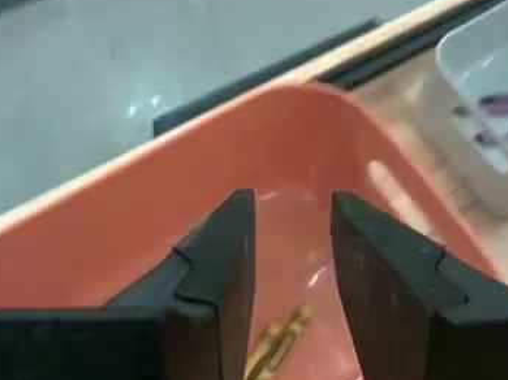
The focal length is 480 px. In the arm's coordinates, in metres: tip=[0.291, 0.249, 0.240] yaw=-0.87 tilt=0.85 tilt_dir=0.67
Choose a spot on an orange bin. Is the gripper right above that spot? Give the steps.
Orange bin: at (292, 143)
Where the gripper would land: (257, 328)
Error right in the picture ≈ 0.021 m
Error up in the picture ≈ 0.105 m
Picture right, in the arm's axes = (cos(yaw), sin(yaw)) = (cos(-0.87), sin(-0.87)) = (0.645, -0.764)
Picture up, in the arm's axes = (-sin(yaw), cos(yaw)) = (0.764, 0.645)
Move = error right × picture right + error up × picture up = 0.021 × (0.645, -0.764) + 0.105 × (0.764, 0.645) = (0.094, 0.052) m
New position = tip + move = (0.291, 0.249) + (0.094, 0.052) = (0.385, 0.301) m
Length of the move = √(0.094² + 0.052²) = 0.107 m
Lined up (within 0.02 m)? 0.107 ≥ 0.02, so no
